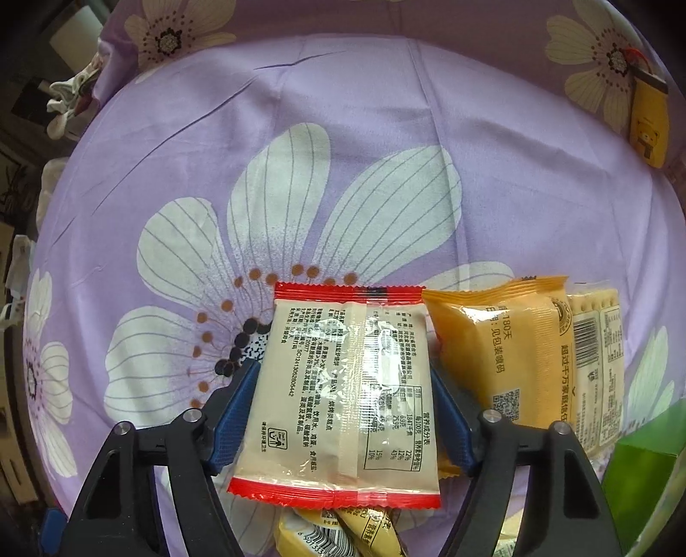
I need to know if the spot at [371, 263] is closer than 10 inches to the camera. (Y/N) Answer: Y
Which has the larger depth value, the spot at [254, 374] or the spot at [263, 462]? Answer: The spot at [254, 374] is deeper.
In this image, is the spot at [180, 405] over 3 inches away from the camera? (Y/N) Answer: Y
